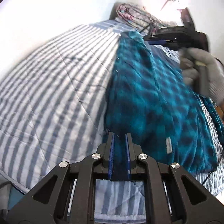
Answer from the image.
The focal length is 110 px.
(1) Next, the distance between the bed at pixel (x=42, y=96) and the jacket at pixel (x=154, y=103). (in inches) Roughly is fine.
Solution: ~10 in
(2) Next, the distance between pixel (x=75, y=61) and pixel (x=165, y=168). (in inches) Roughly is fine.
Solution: ~12 in
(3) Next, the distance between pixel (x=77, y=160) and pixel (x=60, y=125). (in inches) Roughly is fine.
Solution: ~3 in
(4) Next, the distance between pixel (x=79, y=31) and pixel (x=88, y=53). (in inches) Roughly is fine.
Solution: ~10 in
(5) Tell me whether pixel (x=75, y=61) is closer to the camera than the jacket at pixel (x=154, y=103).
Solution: No
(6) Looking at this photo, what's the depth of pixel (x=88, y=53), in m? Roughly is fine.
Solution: 0.30 m, roughly.
